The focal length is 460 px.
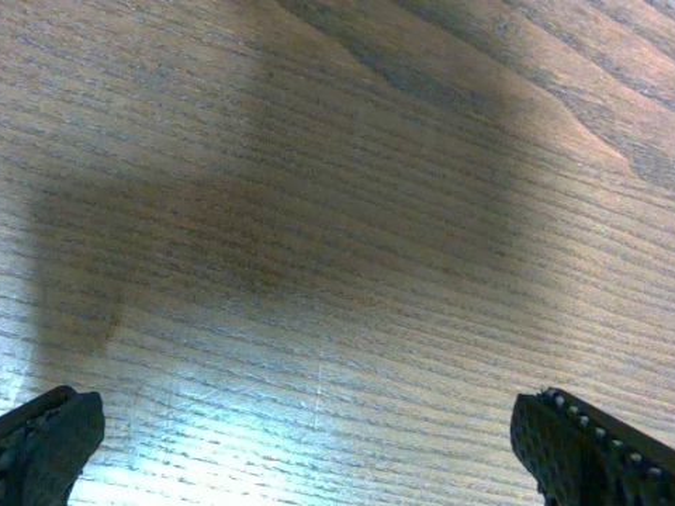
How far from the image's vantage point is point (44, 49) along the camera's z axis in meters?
0.103

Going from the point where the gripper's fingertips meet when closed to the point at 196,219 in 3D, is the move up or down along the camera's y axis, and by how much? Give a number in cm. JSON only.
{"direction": "up", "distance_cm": 4.2}

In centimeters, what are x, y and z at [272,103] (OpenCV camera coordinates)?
(-1.7, -3.9, 11.7)

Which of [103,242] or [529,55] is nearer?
[103,242]

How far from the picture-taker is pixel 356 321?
0.423 feet

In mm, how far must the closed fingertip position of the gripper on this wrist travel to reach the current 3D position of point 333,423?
38

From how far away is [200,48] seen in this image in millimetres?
112

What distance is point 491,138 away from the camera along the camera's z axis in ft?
0.439

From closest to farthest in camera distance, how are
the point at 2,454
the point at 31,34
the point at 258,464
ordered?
1. the point at 2,454
2. the point at 31,34
3. the point at 258,464

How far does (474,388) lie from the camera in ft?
0.460

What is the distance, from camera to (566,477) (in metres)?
0.080

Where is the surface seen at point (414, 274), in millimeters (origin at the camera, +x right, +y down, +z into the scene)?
(22, 6, 132)

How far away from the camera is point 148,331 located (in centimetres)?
11.5

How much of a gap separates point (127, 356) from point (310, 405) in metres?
0.051

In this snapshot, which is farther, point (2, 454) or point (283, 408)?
point (283, 408)

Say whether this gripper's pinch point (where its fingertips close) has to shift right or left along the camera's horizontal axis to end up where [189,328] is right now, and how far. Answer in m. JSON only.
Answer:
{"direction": "left", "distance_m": 0.032}

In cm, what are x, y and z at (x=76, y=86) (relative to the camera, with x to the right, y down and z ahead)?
(-6.2, -4.0, 10.5)

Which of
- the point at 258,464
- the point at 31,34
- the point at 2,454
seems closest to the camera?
the point at 2,454

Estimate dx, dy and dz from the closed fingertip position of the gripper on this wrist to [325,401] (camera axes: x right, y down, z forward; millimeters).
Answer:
(3, 8, 34)

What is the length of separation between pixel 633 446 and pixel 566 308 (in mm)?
80

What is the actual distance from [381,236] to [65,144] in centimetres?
8.4

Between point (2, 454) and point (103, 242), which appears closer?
point (2, 454)

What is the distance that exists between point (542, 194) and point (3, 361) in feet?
0.503

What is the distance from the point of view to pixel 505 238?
138 mm

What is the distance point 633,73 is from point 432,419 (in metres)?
0.122

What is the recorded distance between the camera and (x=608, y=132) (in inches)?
5.65

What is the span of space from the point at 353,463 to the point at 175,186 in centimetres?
9.2
